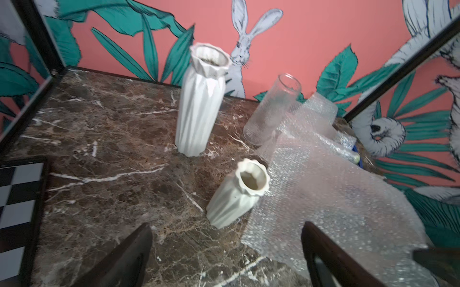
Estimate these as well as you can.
[INFO] the short white ribbed vase at column 243, row 186 offset from gripper (L/R): Right by 23 mm
[INFO] forward gap from fingertips along the gripper's axis to the short white ribbed vase at column 243, row 186: 99 mm
[INFO] end effector lateral offset to the tall white ribbed vase at column 203, row 83: Left by 36 mm
[INFO] approach-axis distance from the jaw tips to the tall white ribbed vase at column 203, row 83: 212 mm
[INFO] wrist frame vert delta from the gripper axis to the tall white ribbed vase at column 203, row 83: Up by 46 mm
